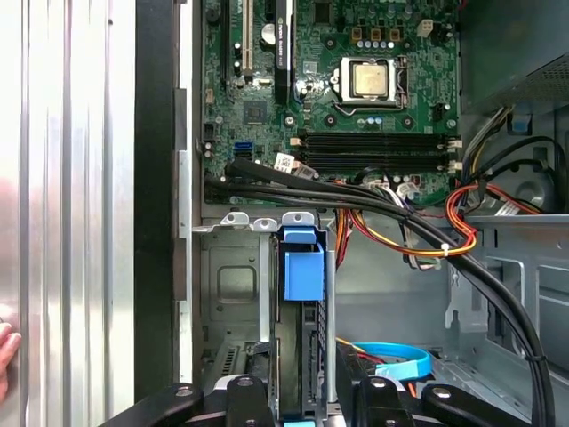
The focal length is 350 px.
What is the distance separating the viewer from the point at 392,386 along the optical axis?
0.107 m

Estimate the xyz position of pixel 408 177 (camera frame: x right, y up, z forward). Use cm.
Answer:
(11.6, 3.8, 32.8)

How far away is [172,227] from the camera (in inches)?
6.78

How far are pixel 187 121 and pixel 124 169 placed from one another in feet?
0.636

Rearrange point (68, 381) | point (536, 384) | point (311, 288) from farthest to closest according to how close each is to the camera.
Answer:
point (68, 381)
point (536, 384)
point (311, 288)

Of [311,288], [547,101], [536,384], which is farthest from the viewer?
[547,101]

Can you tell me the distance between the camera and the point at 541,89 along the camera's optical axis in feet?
0.937

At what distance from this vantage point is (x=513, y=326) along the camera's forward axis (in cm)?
22.7

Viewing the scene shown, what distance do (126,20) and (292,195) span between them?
253mm

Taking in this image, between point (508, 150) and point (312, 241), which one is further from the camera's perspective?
point (508, 150)

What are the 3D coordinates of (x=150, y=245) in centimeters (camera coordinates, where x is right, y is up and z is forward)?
(-6.5, -1.3, 16.9)

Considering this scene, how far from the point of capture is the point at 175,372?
173 millimetres

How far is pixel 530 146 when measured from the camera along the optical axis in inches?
13.77

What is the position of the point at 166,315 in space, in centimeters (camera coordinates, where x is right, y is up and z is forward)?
(-5.7, -4.7, 17.0)

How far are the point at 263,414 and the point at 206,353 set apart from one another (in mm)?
263

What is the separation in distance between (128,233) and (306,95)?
216mm

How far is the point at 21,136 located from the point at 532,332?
45.4 cm

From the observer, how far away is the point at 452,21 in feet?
1.118

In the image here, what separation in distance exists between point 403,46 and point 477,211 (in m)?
0.173

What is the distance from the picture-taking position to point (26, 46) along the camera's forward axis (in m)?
0.337

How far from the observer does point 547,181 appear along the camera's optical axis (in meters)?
0.349

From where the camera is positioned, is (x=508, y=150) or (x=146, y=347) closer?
(x=146, y=347)

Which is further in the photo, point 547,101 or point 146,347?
point 547,101
